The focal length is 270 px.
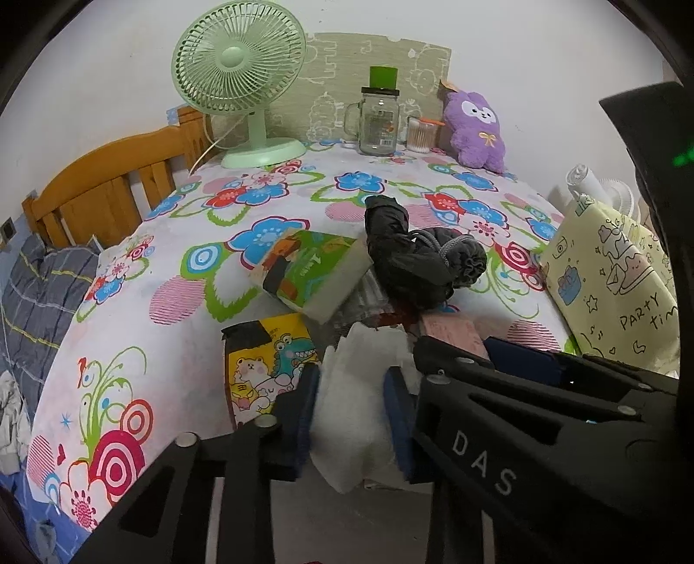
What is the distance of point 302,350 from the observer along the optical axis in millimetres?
136

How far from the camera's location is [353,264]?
15.7 centimetres

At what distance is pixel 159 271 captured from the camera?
21.2 centimetres

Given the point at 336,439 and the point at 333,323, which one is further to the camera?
the point at 333,323

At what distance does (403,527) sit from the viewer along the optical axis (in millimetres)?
92

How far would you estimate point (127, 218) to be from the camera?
0.564 metres

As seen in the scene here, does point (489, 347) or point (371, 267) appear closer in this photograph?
point (489, 347)

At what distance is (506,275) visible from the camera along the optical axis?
22.2 cm

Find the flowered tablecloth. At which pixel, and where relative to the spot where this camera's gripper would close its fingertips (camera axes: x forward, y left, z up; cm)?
[181, 330], offset (3.8, 12.3, 1.5)

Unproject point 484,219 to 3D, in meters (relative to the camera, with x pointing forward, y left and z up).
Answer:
(0.298, -0.171, 0.107)

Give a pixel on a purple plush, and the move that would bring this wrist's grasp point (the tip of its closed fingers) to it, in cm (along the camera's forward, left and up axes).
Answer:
(475,126), offset (29.6, -26.4, 40.7)

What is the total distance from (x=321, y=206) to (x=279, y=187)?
91 millimetres

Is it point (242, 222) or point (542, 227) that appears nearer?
point (242, 222)

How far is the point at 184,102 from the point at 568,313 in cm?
79.0

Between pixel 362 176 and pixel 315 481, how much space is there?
1.241 ft

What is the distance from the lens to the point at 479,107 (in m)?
0.426

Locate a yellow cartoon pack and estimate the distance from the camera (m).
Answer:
(264, 365), 0.128 m

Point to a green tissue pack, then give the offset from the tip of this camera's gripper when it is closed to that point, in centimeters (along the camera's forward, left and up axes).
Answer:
(312, 269), offset (2.2, 2.2, 5.4)

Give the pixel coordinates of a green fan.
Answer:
(238, 78)

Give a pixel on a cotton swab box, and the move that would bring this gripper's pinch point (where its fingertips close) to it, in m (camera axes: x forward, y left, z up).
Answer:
[419, 135], offset (0.350, -0.151, 0.398)

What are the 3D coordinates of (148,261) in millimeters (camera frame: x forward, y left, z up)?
(223, 214, 45)

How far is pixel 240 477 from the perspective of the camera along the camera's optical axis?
0.165ft

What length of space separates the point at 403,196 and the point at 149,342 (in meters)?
0.319
